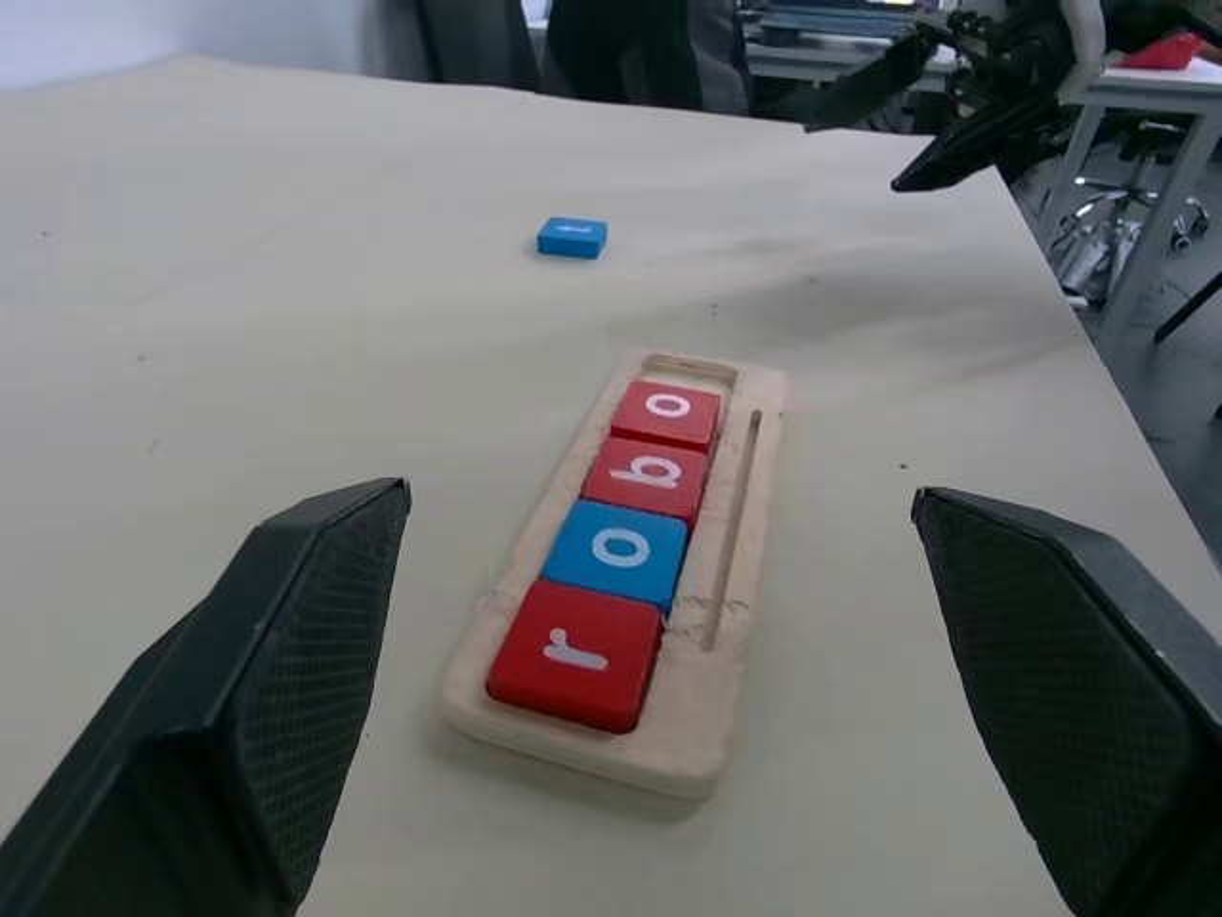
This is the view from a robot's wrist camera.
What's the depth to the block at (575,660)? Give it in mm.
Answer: 166
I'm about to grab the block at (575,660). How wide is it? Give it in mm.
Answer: 33
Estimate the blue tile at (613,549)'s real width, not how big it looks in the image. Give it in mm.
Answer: 33
